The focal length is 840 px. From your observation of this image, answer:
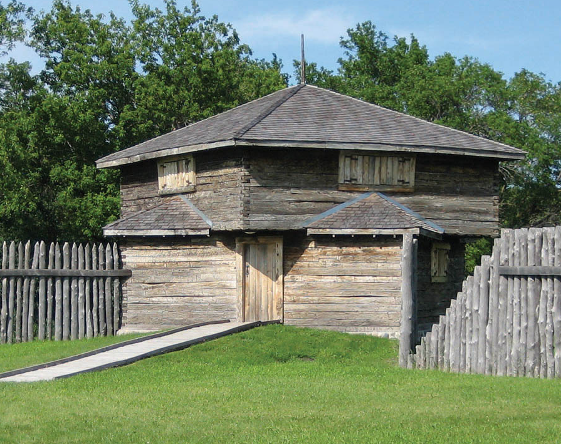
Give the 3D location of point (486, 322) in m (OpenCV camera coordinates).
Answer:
(3.44, 1.68, 14.05)

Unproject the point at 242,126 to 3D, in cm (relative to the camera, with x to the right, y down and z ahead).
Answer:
(-99, -247, 2173)

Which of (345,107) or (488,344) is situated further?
(345,107)

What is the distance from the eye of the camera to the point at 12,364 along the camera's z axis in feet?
52.3

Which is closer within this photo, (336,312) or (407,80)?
(336,312)

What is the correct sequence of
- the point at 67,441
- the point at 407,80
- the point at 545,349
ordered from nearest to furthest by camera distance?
1. the point at 67,441
2. the point at 545,349
3. the point at 407,80

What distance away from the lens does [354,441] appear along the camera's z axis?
8988 millimetres

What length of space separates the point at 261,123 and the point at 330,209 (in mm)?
2882

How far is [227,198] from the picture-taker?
70.7 feet

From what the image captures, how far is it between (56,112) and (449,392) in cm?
2561

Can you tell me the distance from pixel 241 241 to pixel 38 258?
5.03m

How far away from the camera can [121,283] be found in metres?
21.8

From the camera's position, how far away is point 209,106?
1507 inches

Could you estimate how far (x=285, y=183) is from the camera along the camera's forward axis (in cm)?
2159

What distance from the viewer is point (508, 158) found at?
22671mm

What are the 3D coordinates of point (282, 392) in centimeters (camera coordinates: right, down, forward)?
(3, 247, 1213)

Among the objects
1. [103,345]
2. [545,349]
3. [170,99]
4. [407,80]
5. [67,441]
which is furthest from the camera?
[407,80]

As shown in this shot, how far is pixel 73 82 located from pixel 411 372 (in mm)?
26295

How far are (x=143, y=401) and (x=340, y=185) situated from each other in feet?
37.9

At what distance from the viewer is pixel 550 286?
1321 cm

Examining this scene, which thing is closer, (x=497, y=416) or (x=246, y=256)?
(x=497, y=416)

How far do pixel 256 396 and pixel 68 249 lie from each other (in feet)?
33.8

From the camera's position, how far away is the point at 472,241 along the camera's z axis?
23421mm
